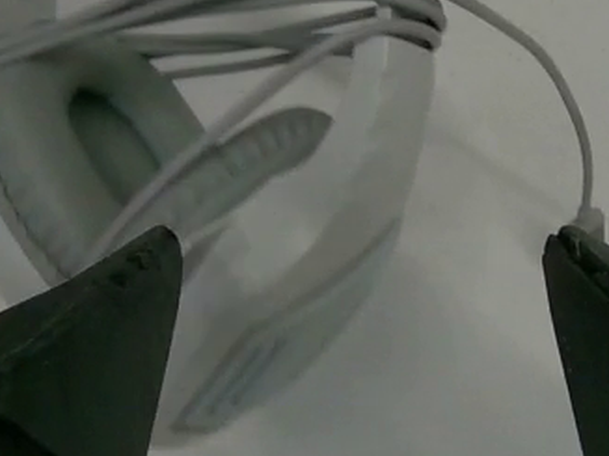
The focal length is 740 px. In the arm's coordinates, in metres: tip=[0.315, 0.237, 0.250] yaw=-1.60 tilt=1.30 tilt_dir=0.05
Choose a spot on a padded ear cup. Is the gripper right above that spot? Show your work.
Padded ear cup: pixel (67, 127)
Spot straight below the gripper: (509, 382)
Offset right in the image ≈ -0.110 m
Offset up in the image ≈ 0.059 m
Image right, in the arm's axes = (cos(yaw), sin(yaw)) = (cos(-1.60), sin(-1.60)) = (-0.029, -1.000)
Image up, in the arm's axes = (-sin(yaw), cos(yaw)) = (1.000, -0.029)
Move = offset right · image right + offset up · image up = -0.110 · (-0.029, -1.000) + 0.059 · (1.000, -0.029) = (0.062, 0.108) m
Goal = tip + move = (0.315, 0.237) + (0.062, 0.108) = (0.377, 0.345) m
Length of the move = √(0.062² + 0.108²) = 0.125 m
Lined up (within 0.02 m)? 0.125 ≥ 0.02, so no
